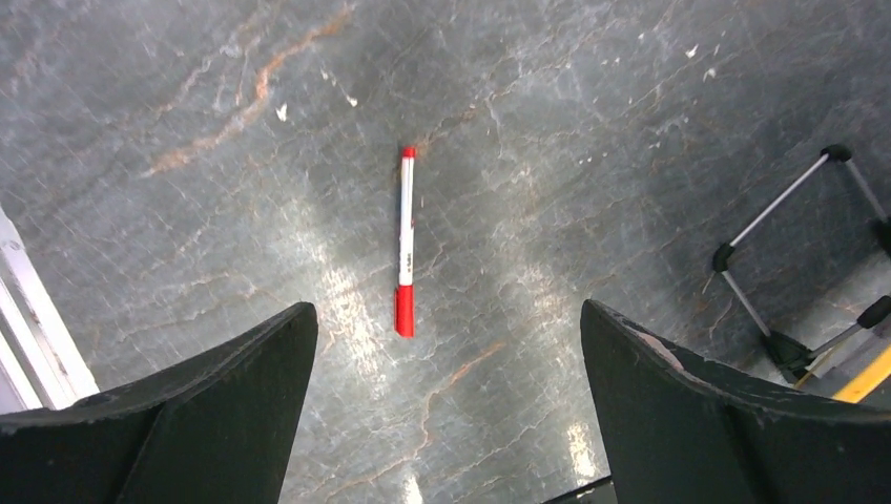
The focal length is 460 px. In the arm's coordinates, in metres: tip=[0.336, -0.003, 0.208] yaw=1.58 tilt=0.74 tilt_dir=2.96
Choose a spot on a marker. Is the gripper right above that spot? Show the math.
Marker: at (407, 225)
Where the gripper would land: (403, 237)
Gap right in the image ≈ 0.003 m
Gap up in the image ≈ 0.009 m
Image right, in the arm's axes = (cos(yaw), sin(yaw)) = (cos(1.58), sin(1.58)) = (-0.009, 1.000)
Image up, in the arm's axes = (-sin(yaw), cos(yaw)) = (-1.000, -0.009)
Move = gap right * image right + gap up * image up = 0.003 * (-0.009, 1.000) + 0.009 * (-1.000, -0.009) = (-0.009, 0.003) m
Goal = tip + move = (0.336, -0.003) + (-0.009, 0.003) = (0.327, 0.000) m
Distance to move = sqrt((-0.009)^2 + 0.003^2) = 0.009 m
Lined up (within 0.02 m)? 0.009 < 0.02, so yes
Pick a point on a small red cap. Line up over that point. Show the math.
Small red cap: at (403, 293)
Where the gripper would land: (403, 237)
Gap right in the image ≈ 0.000 m
Gap up in the image ≈ -0.042 m
Image right, in the arm's axes = (cos(yaw), sin(yaw)) = (cos(1.58), sin(1.58)) = (-0.009, 1.000)
Image up, in the arm's axes = (-sin(yaw), cos(yaw)) = (-1.000, -0.009)
Move = gap right * image right + gap up * image up = 0.000 * (-0.009, 1.000) + (-0.042) * (-1.000, -0.009) = (0.042, 0.000) m
Goal = tip + move = (0.336, -0.003) + (0.042, 0.000) = (0.378, -0.003) m
Distance to move = sqrt(0.042^2 + 0.000^2) = 0.042 m
Lined up before the move (within 0.02 m)? 0.042 >= 0.02, so no
